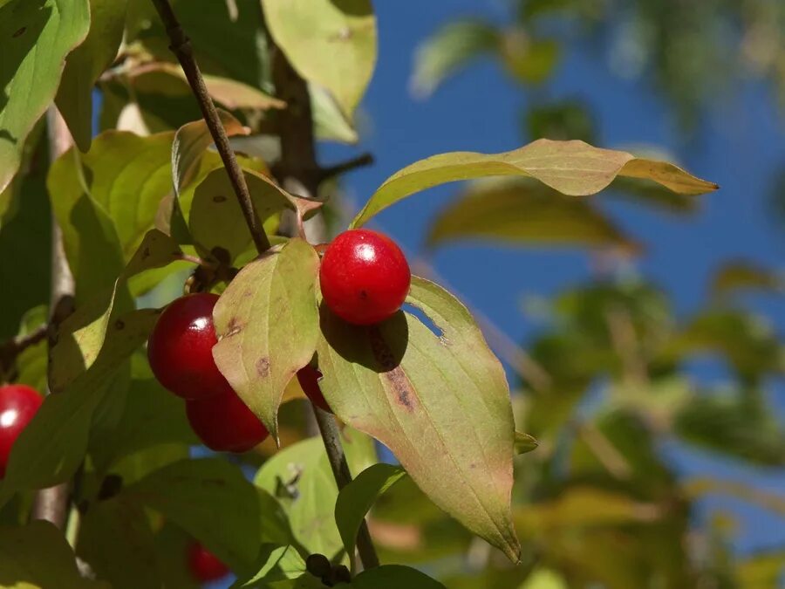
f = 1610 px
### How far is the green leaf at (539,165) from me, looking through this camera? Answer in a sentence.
The camera sees the green leaf at (539,165) at a depth of 23.9 cm.

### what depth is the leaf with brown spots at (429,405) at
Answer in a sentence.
The depth at the leaf with brown spots at (429,405) is 22.7 cm.

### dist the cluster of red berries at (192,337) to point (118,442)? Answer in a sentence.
The Euclidean distance from the cluster of red berries at (192,337) to point (118,442) measures 6.1 cm.

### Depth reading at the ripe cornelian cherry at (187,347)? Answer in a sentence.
The camera's distance to the ripe cornelian cherry at (187,347) comes out to 23.8 cm.

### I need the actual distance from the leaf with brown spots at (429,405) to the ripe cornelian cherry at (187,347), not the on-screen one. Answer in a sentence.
The segment joining the leaf with brown spots at (429,405) and the ripe cornelian cherry at (187,347) has a length of 3.8 cm.

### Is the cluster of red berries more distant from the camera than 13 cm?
yes

